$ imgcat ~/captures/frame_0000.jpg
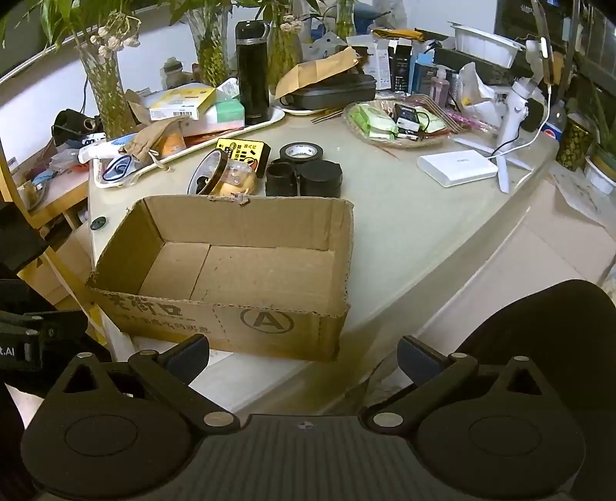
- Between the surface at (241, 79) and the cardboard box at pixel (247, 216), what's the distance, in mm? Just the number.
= 401
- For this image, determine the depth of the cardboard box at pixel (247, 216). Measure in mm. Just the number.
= 296
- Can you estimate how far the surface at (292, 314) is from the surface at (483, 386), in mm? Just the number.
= 131
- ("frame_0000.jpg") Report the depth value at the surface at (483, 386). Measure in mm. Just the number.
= 72
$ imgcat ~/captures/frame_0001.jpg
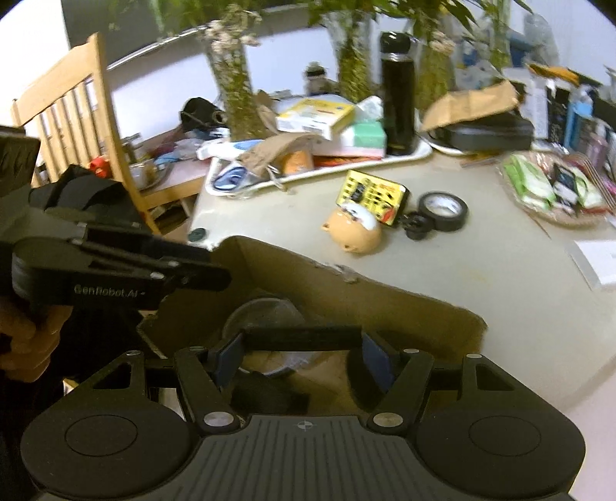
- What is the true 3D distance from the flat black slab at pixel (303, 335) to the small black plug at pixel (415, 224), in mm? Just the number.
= 253
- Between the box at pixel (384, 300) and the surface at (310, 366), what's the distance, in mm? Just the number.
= 88
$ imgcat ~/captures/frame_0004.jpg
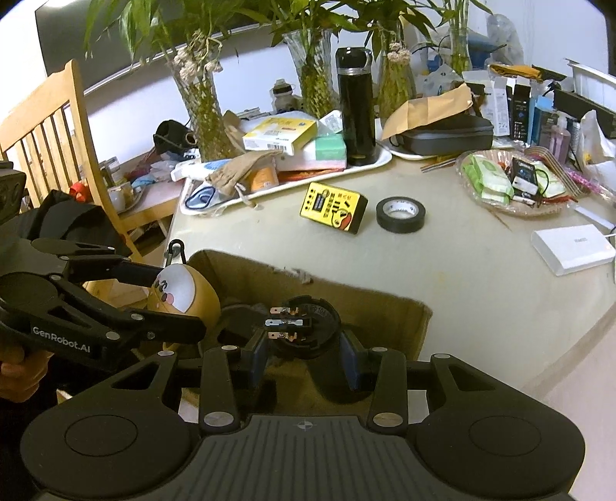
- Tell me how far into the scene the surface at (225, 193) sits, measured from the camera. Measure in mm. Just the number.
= 462
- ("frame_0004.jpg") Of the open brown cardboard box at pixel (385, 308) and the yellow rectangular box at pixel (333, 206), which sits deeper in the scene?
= yellow rectangular box
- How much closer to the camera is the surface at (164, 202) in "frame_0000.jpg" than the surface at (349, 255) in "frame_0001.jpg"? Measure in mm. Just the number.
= 53
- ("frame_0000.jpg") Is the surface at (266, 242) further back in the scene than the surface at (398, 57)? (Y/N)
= N
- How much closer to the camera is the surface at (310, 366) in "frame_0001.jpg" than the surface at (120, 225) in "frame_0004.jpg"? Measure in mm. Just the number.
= 412
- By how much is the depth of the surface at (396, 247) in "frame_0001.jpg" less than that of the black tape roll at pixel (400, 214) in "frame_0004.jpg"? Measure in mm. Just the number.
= 70
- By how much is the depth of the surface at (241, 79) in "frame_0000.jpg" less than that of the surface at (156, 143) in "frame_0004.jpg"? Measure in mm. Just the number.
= 274
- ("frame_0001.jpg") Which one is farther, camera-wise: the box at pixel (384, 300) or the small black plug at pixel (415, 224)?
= small black plug
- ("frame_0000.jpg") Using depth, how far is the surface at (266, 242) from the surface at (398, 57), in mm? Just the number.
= 729
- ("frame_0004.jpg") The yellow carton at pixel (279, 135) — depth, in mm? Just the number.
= 488
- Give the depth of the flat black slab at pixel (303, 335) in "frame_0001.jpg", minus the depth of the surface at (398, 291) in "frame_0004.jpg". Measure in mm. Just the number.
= -173
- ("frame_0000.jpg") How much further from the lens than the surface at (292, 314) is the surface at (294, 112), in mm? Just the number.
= 404
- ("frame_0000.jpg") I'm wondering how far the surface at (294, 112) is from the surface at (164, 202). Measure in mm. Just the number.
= 435
